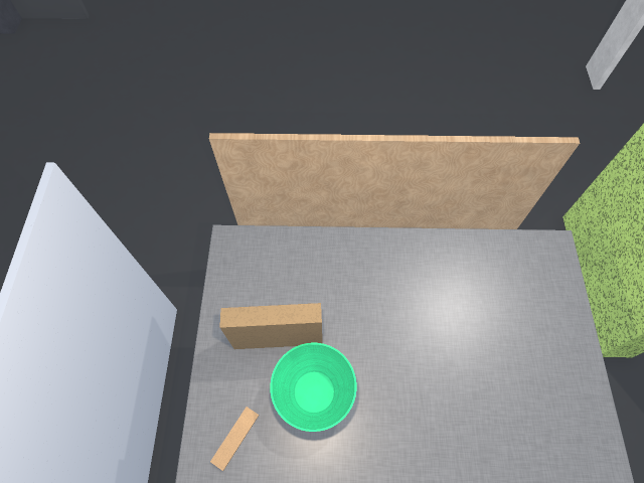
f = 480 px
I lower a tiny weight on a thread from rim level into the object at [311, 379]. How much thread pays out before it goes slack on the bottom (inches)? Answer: about 3.1 inches
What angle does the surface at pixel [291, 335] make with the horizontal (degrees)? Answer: about 90 degrees
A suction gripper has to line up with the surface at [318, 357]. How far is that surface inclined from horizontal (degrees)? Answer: about 59 degrees
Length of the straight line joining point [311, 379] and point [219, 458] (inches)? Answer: about 10.2 inches
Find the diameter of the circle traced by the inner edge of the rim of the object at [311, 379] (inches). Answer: about 7.1 inches
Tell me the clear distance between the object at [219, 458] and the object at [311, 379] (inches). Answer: about 2.8 inches
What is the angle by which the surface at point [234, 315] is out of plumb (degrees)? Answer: about 90 degrees
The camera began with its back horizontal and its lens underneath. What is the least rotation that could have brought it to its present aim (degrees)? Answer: about 27 degrees
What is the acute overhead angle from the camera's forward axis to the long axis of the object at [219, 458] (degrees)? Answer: about 33 degrees
